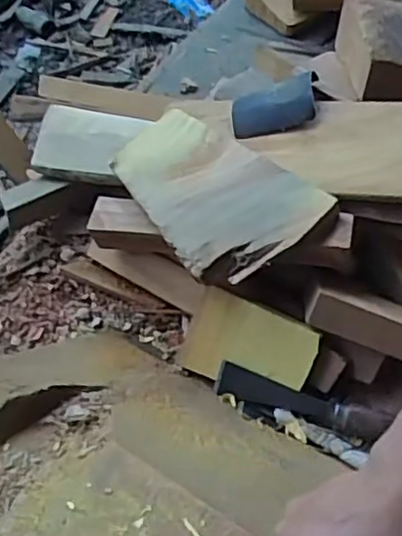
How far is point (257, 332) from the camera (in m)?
0.677
